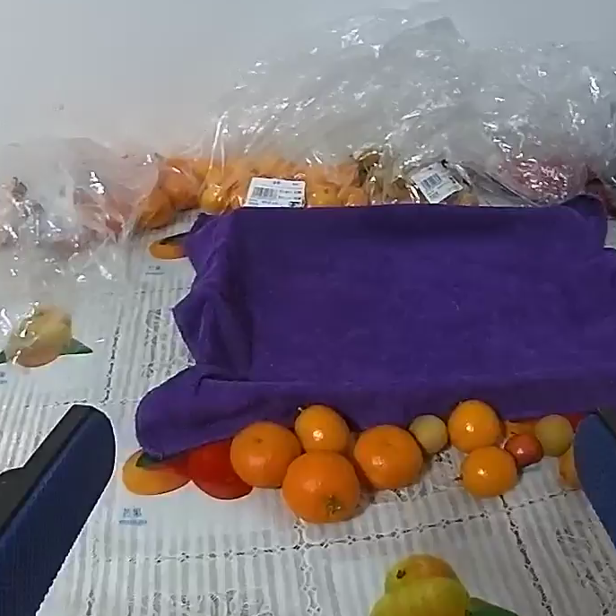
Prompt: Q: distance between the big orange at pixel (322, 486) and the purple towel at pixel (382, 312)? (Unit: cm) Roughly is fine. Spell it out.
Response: Eighteen centimetres

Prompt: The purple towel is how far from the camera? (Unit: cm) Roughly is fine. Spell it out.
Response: Forty-three centimetres

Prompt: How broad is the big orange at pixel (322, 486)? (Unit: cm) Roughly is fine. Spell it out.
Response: Four centimetres

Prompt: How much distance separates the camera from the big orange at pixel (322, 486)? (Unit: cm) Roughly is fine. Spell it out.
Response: Twenty-eight centimetres

